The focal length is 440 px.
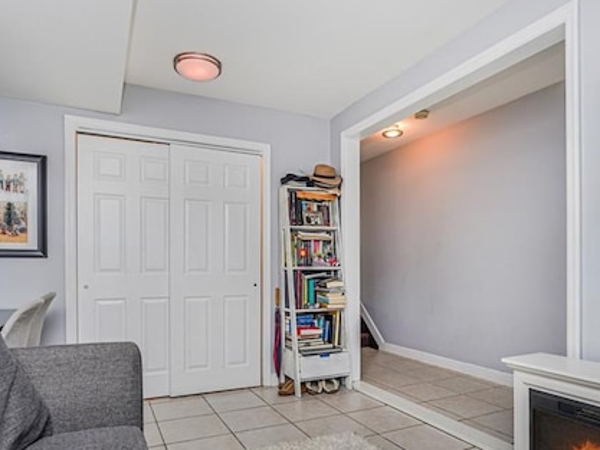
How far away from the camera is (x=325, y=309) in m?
3.63

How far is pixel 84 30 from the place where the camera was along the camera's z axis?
7.46 ft

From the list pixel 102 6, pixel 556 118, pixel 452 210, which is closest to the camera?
pixel 102 6

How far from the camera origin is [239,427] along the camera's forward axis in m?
2.77

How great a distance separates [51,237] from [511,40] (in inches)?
126

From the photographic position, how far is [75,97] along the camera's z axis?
310 centimetres

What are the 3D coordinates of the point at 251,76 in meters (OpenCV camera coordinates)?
(-0.37, -1.09, 3.31)

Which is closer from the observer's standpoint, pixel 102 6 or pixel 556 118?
pixel 102 6

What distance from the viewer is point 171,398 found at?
340 centimetres

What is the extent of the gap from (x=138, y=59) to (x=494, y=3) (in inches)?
87.5

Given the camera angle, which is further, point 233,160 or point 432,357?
point 432,357

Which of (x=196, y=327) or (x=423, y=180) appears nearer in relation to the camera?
(x=196, y=327)

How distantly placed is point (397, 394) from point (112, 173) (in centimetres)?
284

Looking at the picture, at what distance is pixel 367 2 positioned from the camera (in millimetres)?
2409

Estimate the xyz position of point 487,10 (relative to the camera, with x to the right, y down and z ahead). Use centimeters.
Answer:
(103, -117, 249)

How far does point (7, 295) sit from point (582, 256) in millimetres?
3451

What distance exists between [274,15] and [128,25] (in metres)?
0.78

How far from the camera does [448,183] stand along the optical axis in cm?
446

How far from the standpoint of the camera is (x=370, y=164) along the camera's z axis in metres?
5.67

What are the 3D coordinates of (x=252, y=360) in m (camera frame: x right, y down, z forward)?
(-0.42, 1.18, 3.73)

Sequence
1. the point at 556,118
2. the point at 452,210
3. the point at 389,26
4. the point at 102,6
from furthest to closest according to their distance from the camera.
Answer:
the point at 452,210, the point at 556,118, the point at 389,26, the point at 102,6

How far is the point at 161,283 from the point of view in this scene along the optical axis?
3.48 meters

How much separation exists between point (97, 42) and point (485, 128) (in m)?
3.26
